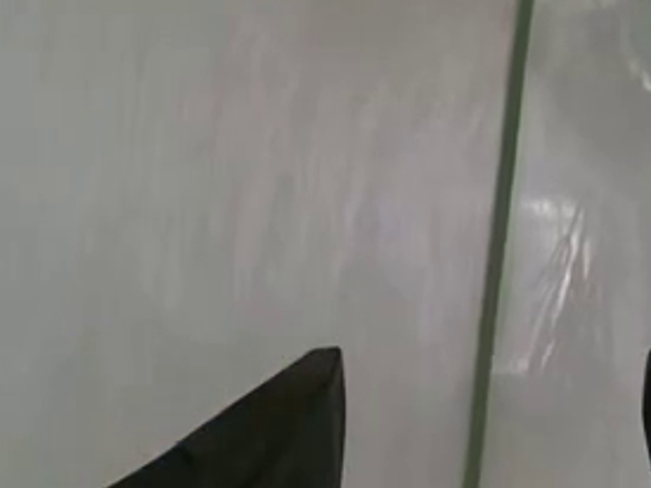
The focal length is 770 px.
- If I'm looking through this camera, how far away is the surface at (x=240, y=366)? Tell me briefly.
- The surface at (x=240, y=366) is at a depth of 0.232 m.
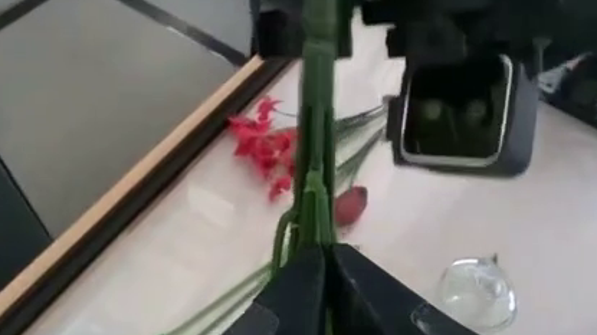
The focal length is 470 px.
- If I'm looking through this camera, how far away is the surface at (x=235, y=245)? Tell me briefly.
- The surface at (x=235, y=245) is at a depth of 0.482 m.
